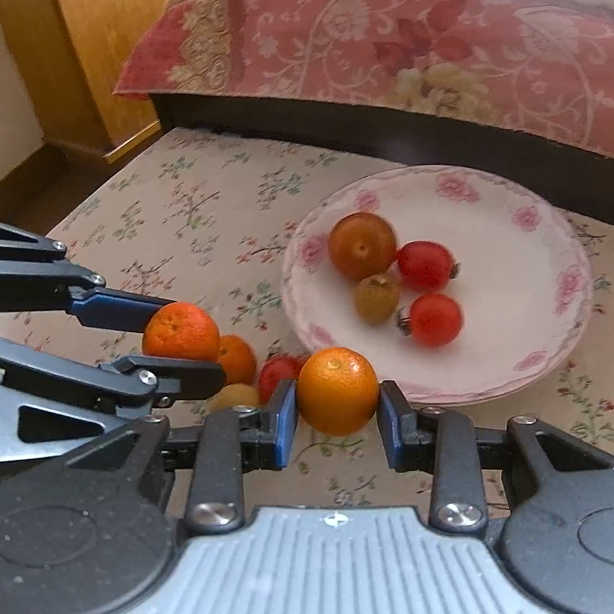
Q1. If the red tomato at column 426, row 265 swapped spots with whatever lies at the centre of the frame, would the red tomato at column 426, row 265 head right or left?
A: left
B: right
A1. A

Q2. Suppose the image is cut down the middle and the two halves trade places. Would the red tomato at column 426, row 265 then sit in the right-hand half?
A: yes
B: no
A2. B

